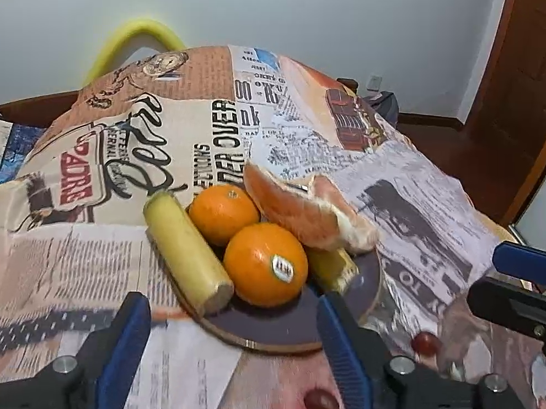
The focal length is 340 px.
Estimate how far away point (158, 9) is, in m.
1.23
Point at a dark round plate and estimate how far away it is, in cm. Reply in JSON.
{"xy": [279, 326], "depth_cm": 25.6}
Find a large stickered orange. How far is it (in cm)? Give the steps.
Pixel: (265, 263)
Edge pixels: (250, 225), (284, 304)
Span in pixels = √((284 - 250)² + (304 - 225)²) = 86 px
True span ≈ 6.6 cm
Depth = focal length · true span / span in pixels = 340 · 6.6 / 86 = 26.1 cm
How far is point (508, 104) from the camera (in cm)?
153.1
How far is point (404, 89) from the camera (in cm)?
179.9
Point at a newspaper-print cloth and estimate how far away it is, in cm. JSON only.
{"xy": [180, 166], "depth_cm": 44.2}
